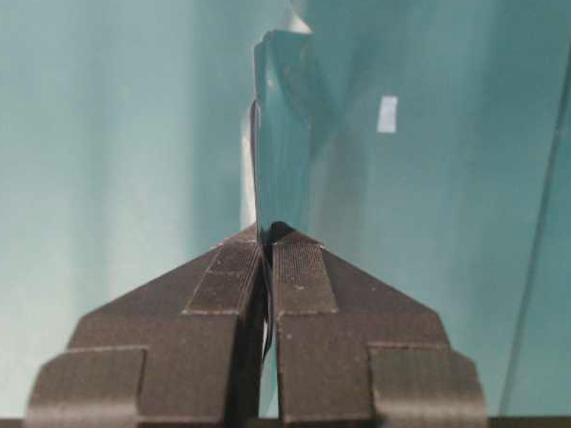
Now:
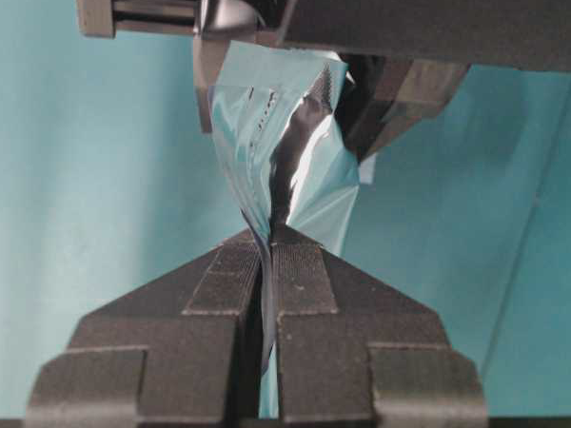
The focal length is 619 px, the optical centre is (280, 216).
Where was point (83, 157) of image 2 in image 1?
[132, 132]
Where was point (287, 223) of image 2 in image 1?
moved
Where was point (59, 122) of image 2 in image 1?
[109, 102]
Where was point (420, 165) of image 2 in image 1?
[438, 109]
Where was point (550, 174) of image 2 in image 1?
[567, 106]
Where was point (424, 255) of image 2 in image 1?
[452, 196]
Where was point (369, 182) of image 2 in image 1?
[392, 132]
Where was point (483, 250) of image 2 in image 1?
[509, 186]
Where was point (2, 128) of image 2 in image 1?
[61, 113]
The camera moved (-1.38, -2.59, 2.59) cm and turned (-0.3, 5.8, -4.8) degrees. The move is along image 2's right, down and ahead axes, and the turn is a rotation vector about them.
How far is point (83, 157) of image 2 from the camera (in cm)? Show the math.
Same point in image 1: (132, 132)
Lens distortion: small
Corrected for the turn = (132, 132) rotated by (0.3, -5.8, 4.8) degrees = (72, 111)
Shift in y = 111 - 157 = -46 px
Pixels from centre = 111 - 216 = -105 px
Depth = (focal length · move down - pixels from centre · move ahead) / shift = (619 · (-2.59) - (-105) · 2.59) / (-46) = (-1603.21 - (-271.95)) / (-46) = -1331.26 / (-46) = 28.9 cm
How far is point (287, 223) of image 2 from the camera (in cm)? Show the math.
Same point in image 1: it moved, so can't triangulate
Depth by eye ≈ 14.0 cm
